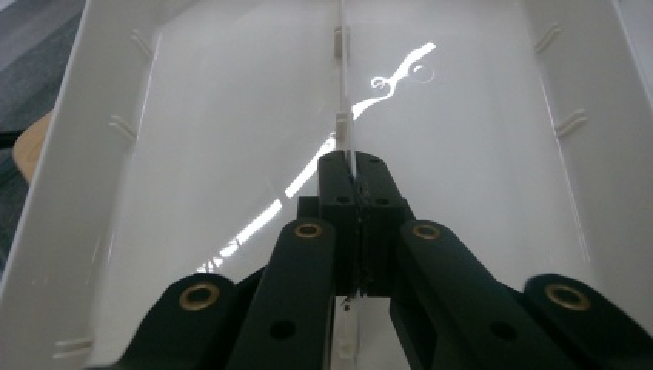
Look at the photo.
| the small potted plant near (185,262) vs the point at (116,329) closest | No small potted plant visible. |
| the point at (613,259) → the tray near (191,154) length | 0.208 metres. |
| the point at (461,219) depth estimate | 0.167 metres. |
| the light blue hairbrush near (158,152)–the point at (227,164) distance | No light blue hairbrush in view. |
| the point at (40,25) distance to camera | 1.349 metres. |
